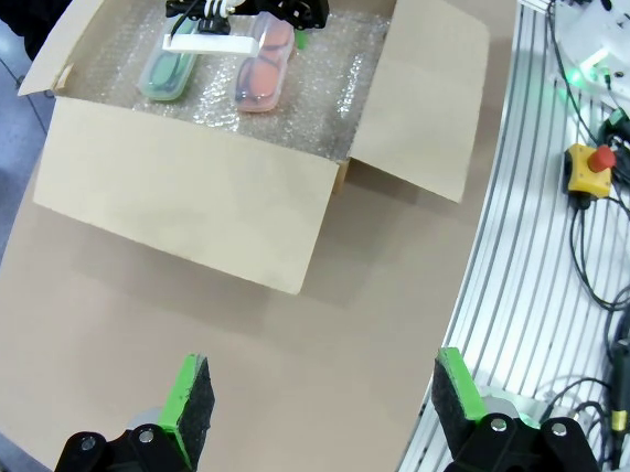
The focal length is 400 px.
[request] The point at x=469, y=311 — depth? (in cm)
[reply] 58.1 cm
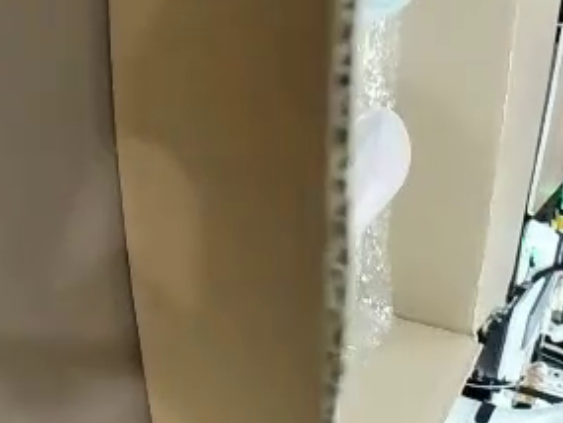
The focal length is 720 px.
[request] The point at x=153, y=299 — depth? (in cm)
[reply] 28.6 cm
